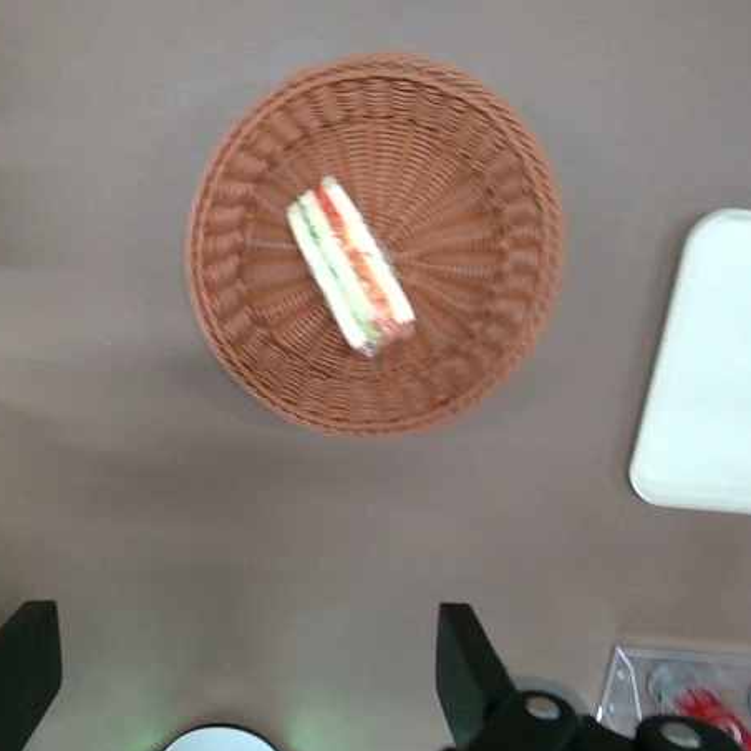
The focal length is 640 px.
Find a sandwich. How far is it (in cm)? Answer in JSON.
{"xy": [348, 267], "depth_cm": 46.5}
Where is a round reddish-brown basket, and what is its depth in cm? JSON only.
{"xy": [264, 355], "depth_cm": 55.6}
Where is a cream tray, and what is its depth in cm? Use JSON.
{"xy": [745, 383], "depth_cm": 57.4}
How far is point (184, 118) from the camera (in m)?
0.529
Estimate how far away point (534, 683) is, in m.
0.664
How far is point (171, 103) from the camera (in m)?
0.527
